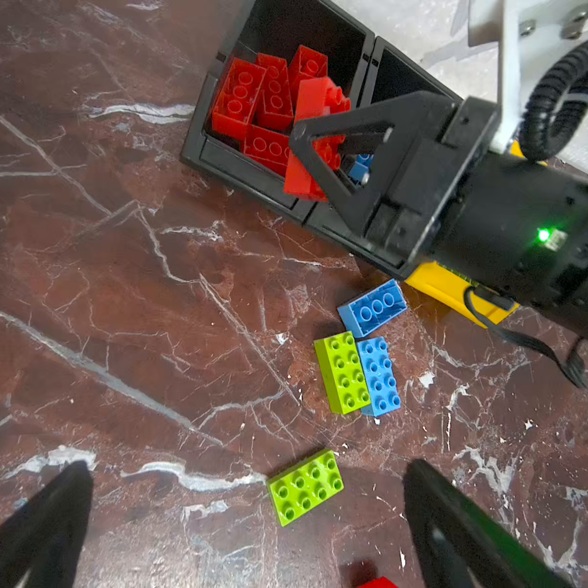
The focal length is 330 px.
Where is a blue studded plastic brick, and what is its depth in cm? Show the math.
Pixel: (372, 309)
Edge pixels: (366, 294), (382, 325)
Size in the image = √((382 − 366)² + (325 − 294)²) = 35 px
Actual size ≈ 3.3 cm
Depth = focal length × actual size ÷ size in the image = 330 × 3.3 ÷ 35 = 31.1 cm
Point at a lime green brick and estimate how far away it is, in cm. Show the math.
Pixel: (310, 482)
Edge pixels: (274, 504), (337, 469)
Size in the image = √((337 − 274)² + (504 − 469)²) = 72 px
Actual size ≈ 6.2 cm
Depth = focal length × actual size ÷ size in the image = 330 × 6.2 ÷ 72 = 28.4 cm
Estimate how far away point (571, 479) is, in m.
0.40
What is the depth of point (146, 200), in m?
0.29
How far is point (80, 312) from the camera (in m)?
0.25
